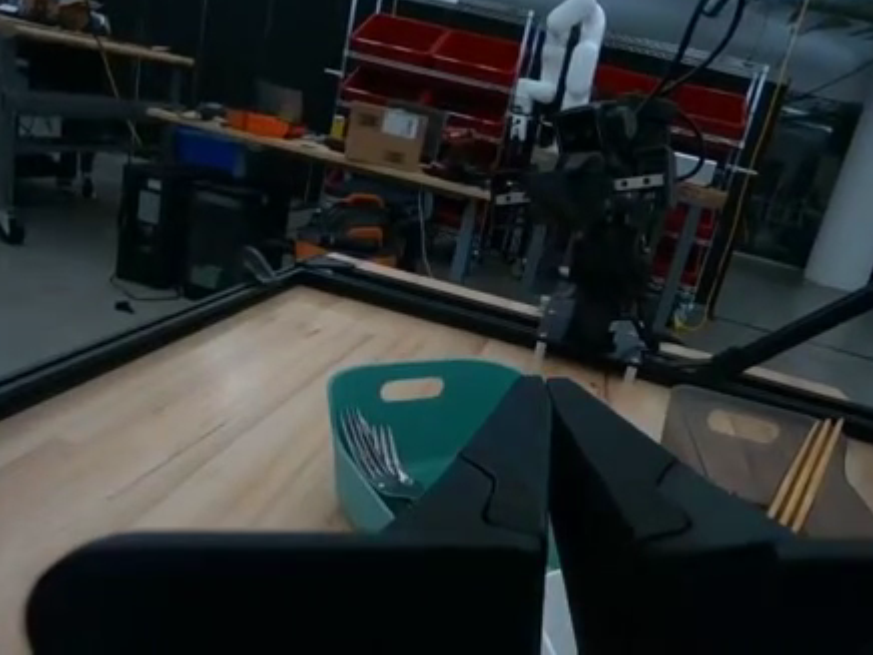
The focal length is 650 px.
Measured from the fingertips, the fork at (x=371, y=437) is 13.3 in away.
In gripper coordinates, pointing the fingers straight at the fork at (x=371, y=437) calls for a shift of 3.6 in left and 6.9 in down.
